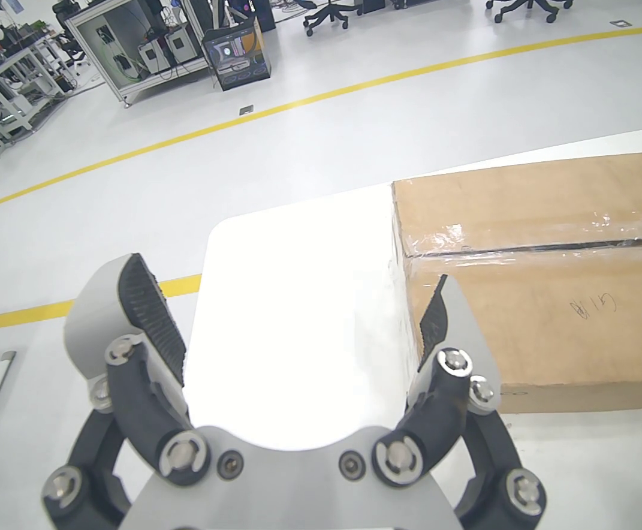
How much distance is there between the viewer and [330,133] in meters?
1.824

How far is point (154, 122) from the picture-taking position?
2.393 meters

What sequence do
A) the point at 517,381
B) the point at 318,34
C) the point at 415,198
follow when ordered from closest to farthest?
the point at 517,381, the point at 415,198, the point at 318,34

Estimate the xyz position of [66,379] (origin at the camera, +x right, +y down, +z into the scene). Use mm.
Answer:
(-1125, 510, 1128)

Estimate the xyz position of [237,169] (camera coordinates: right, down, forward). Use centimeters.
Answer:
(-52.9, -60.9, 177.7)

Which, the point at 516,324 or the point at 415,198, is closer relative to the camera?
the point at 516,324

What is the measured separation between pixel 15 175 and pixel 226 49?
95.02 inches

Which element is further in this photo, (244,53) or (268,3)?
(268,3)

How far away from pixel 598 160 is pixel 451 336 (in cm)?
37.8

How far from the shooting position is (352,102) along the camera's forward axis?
1984mm

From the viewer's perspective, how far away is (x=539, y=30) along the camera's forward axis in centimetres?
216.6

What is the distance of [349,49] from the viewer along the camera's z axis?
2.501m

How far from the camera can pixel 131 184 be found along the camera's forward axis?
189.9cm

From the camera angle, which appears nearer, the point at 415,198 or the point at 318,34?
the point at 415,198

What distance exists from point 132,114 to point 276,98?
155.5 centimetres

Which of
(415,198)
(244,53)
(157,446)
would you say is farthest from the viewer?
(244,53)

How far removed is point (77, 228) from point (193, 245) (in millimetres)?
990

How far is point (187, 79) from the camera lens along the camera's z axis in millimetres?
2833

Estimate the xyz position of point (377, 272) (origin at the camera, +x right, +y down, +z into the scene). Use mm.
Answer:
(85, 11, 443)

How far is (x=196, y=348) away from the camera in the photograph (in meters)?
0.425

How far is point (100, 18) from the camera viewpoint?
2212 millimetres

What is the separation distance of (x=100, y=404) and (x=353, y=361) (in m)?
0.335

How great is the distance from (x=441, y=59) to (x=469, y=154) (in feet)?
3.777
